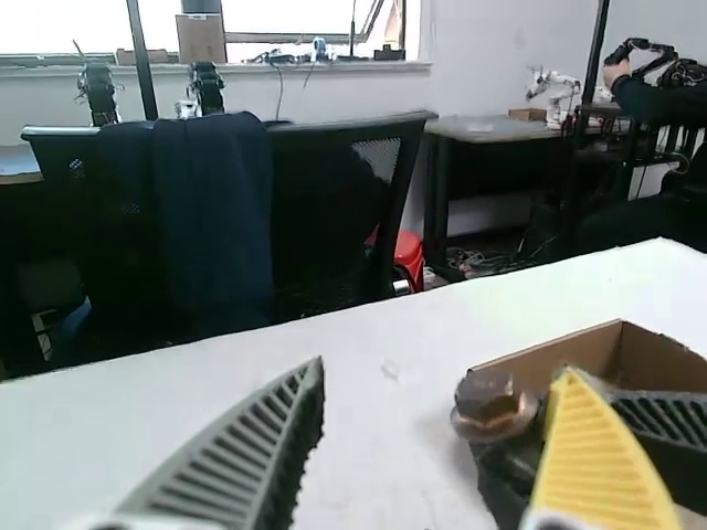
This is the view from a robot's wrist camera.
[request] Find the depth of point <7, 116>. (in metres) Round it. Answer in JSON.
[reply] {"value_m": 1.90}
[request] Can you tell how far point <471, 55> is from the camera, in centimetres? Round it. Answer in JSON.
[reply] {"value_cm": 263}
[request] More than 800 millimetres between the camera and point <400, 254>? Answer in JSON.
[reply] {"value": true}
